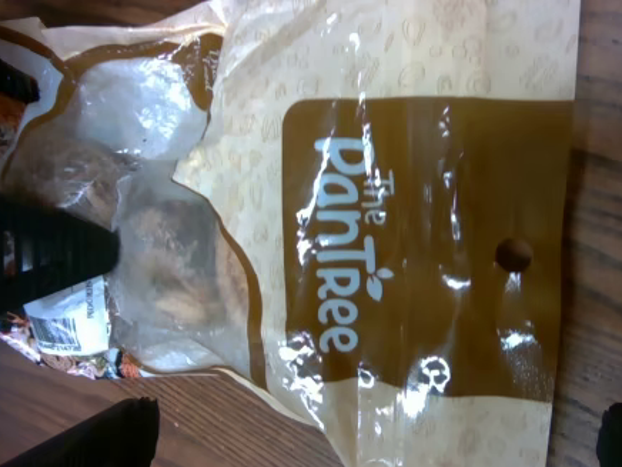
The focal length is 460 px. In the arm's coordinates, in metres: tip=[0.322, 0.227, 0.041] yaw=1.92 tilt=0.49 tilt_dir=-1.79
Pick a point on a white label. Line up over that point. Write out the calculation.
White label: pixel (67, 316)
Going straight down, the gripper lands at: (429, 366)
Error right in the picture: about -0.139 m
Error up in the picture: about -0.003 m
Picture right, in the arm's axes = (cos(yaw), sin(yaw)) = (cos(1.92), sin(1.92)) = (-0.342, 0.940)
Picture up, in the arm's axes = (-sin(yaw), cos(yaw)) = (-0.940, -0.342)
Move = error right * picture right + error up * picture up = -0.139 * (-0.342, 0.940) + (-0.003) * (-0.940, -0.342) = (0.050, -0.130) m
Goal = tip + move = (0.322, 0.227) + (0.050, -0.130) = (0.372, 0.097) m
Length of the move = sqrt(0.050^2 + (-0.130)^2) = 0.139 m
Lined up before the move (within 0.02 m)? 0.139 >= 0.02, so no
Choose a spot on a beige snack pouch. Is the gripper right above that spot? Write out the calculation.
Beige snack pouch: pixel (375, 162)
Going straight down, the gripper lands at: (429, 366)
Error right in the picture: about -0.014 m
Error up in the picture: about 0.054 m
Picture right, in the arm's axes = (cos(yaw), sin(yaw)) = (cos(1.92), sin(1.92)) = (-0.342, 0.940)
Picture up, in the arm's axes = (-sin(yaw), cos(yaw)) = (-0.940, -0.342)
Move = error right * picture right + error up * picture up = -0.014 * (-0.342, 0.940) + 0.054 * (-0.940, -0.342) = (-0.046, -0.032) m
Goal = tip + move = (0.322, 0.227) + (-0.046, -0.032) = (0.276, 0.195) m
Length of the move = sqrt((-0.046)^2 + (-0.032)^2) = 0.056 m
Lined up (within 0.02 m)? 0.056 >= 0.02, so no
